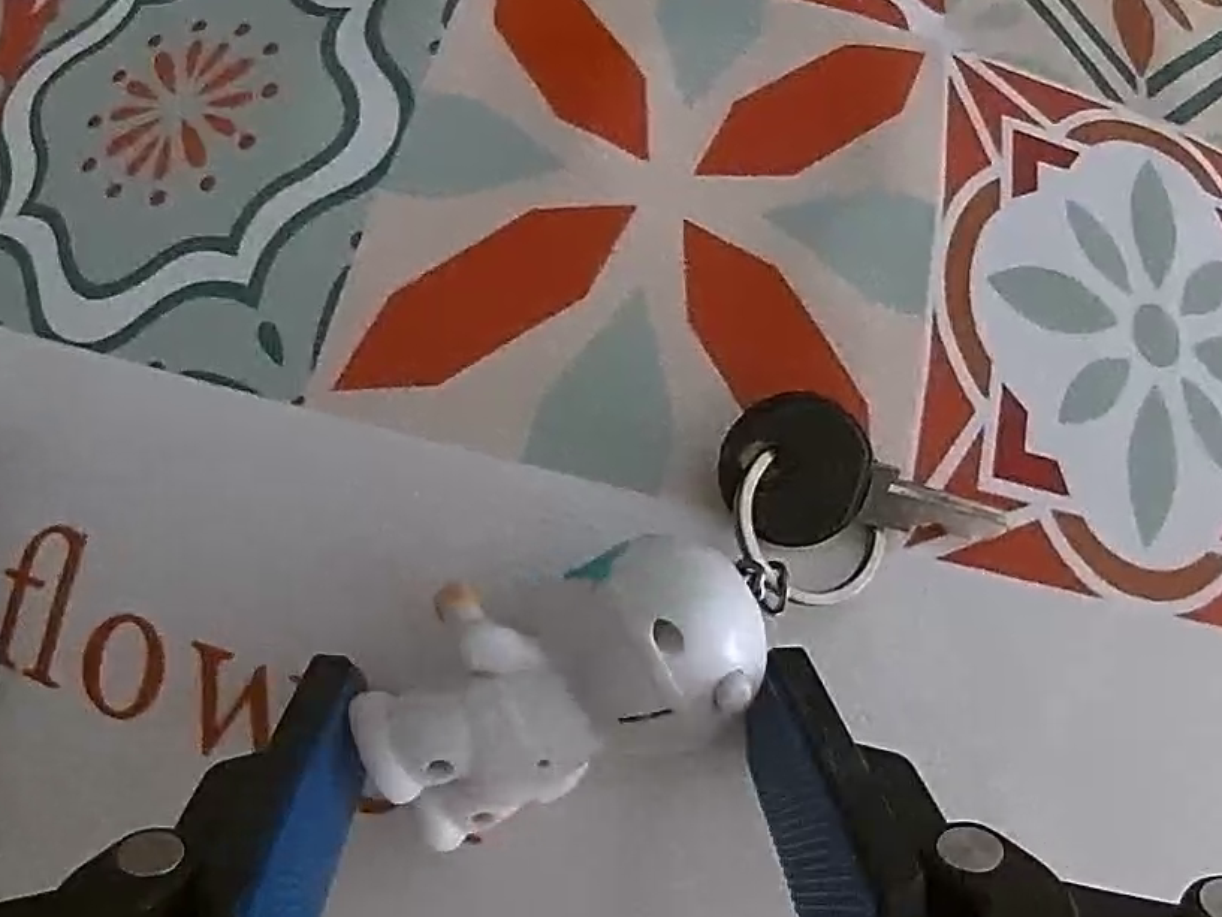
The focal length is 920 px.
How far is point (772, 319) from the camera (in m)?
0.139
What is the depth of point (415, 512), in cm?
13.3
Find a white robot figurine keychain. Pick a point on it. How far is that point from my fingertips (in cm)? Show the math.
Where the fingertips would meet: pixel (561, 692), depth ≈ 12.9 cm
White robot figurine keychain: pixel (660, 633), depth ≈ 10.0 cm
Forward = object depth − fingertip depth = 10.0 − 12.9 = -2.9 cm
Right of the fingertips ≈ 1.1 cm
Down from the fingertips ≈ -1.5 cm
Total distance = √(forward² + right² + down²) = √((-2.9)² + 1.1² + (-1.5)²) = 3.4 cm
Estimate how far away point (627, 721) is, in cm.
10.0
